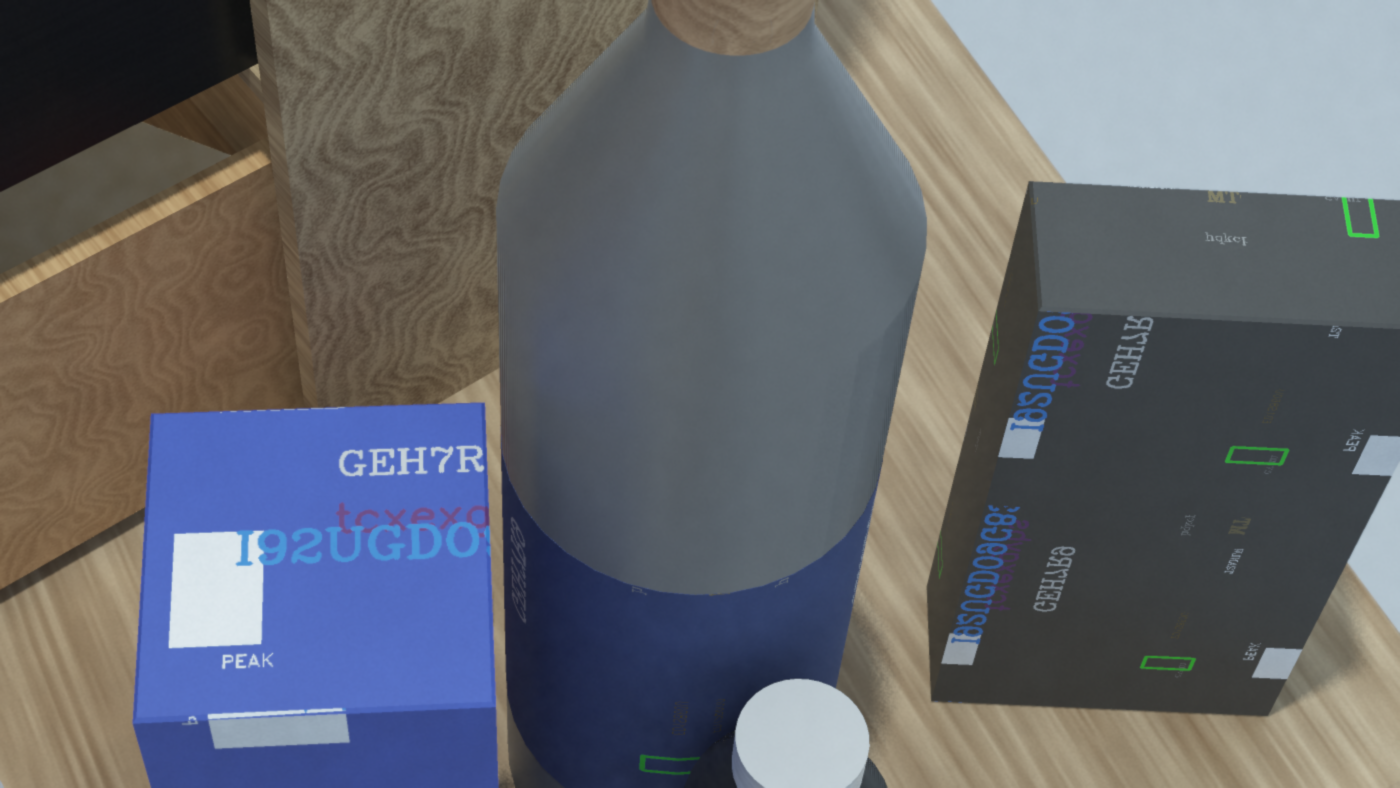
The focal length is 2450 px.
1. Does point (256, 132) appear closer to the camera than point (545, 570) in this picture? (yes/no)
No
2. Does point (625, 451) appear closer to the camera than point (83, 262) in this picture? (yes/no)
Yes
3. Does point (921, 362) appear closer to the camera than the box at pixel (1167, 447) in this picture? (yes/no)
No
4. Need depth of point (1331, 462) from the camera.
23.4 inches
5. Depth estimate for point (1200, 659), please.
26.6 inches
